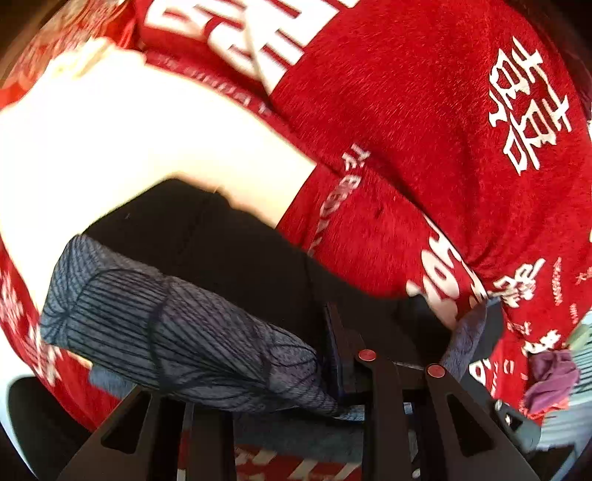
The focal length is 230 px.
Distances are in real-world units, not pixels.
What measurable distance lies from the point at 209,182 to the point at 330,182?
0.21 meters

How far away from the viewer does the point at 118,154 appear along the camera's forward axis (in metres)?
0.18

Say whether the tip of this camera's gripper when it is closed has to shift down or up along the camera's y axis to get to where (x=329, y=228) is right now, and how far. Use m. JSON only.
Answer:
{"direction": "up", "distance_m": 0.067}

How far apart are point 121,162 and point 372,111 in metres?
0.35

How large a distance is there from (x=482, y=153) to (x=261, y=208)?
0.38m

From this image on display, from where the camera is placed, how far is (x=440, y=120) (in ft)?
0.91

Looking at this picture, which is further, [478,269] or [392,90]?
[478,269]

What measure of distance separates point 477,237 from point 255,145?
469 mm

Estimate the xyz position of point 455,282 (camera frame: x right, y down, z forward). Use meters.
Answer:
(0.330, 0.066, 0.397)

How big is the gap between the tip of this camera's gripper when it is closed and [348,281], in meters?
0.15

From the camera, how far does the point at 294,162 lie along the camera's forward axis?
30.7 centimetres

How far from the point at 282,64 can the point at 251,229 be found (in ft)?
0.90

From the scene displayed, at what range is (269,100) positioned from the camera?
0.32m

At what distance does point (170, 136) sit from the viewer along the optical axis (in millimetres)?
216

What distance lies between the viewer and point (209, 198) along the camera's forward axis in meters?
0.21

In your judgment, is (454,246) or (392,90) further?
(454,246)

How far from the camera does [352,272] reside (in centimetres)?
27.9

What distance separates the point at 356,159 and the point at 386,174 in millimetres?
61

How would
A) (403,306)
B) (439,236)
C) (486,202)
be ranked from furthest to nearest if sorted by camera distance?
(439,236) → (486,202) → (403,306)

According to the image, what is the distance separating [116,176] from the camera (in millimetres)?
172

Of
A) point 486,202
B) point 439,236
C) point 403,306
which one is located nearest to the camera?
point 403,306

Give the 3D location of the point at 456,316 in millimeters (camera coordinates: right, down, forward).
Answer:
(302, 125, 348)

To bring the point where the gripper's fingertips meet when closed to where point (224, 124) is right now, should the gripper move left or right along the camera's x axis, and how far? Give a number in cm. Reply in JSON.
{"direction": "left", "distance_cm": 9.9}

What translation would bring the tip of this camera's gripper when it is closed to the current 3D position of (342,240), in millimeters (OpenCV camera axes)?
(60, -50, 172)

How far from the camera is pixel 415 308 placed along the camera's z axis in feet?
0.81

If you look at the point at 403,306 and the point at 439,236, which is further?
the point at 439,236

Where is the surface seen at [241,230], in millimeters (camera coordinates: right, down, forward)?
(-53, -19, 208)
